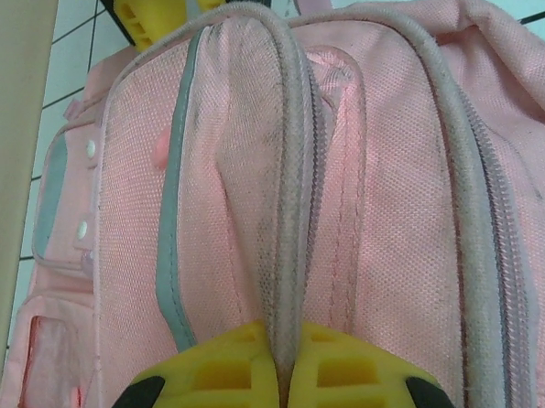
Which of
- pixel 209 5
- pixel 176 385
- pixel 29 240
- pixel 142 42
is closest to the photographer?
pixel 176 385

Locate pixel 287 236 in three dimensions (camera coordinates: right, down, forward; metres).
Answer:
(0.003, 0.007, 0.079)

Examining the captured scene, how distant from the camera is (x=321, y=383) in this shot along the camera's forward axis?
71 millimetres

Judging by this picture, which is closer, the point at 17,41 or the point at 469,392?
the point at 469,392

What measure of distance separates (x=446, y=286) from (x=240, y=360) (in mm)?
52

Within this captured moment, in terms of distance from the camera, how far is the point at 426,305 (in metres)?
0.09

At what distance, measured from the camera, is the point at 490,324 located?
8.1 centimetres

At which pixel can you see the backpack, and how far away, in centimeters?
[392, 217], 9.7 centimeters

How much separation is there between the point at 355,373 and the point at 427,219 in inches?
1.72

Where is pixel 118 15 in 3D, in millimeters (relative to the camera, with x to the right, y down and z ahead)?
(-99, -122, 233)

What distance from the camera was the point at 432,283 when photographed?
0.288 feet

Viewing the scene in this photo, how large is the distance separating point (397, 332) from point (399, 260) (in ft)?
0.06

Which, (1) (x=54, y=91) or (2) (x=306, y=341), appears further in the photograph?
(1) (x=54, y=91)

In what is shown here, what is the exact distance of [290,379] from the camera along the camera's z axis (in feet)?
0.22

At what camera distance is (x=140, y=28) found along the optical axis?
0.787 feet

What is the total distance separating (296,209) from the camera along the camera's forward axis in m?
0.08

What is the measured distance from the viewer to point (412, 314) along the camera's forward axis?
0.09 meters
